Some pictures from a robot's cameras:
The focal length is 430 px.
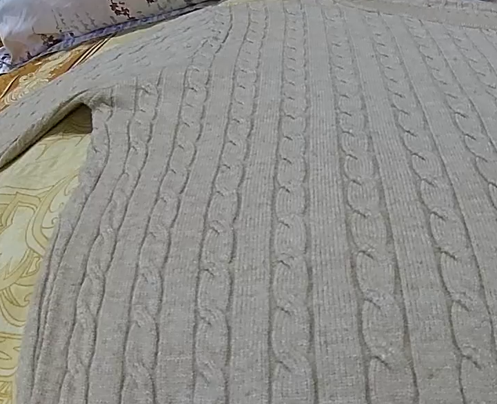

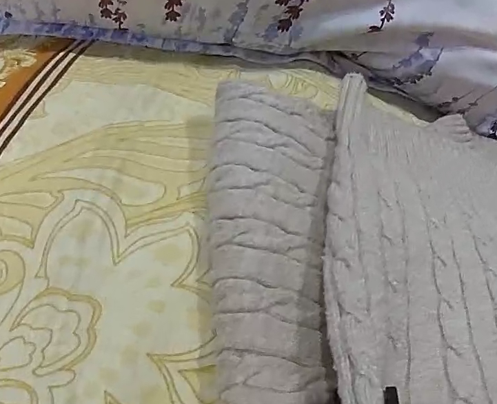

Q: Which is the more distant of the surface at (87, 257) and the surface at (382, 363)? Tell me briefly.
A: the surface at (87, 257)
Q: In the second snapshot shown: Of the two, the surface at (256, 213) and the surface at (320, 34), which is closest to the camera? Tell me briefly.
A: The surface at (256, 213).
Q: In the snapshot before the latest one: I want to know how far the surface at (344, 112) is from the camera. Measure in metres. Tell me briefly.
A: Looks like 0.199 m.
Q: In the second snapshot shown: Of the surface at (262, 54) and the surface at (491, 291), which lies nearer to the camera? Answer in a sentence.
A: The closer one is the surface at (491, 291).
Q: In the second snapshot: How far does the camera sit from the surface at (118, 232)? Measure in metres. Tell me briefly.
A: Close to 0.155 m.
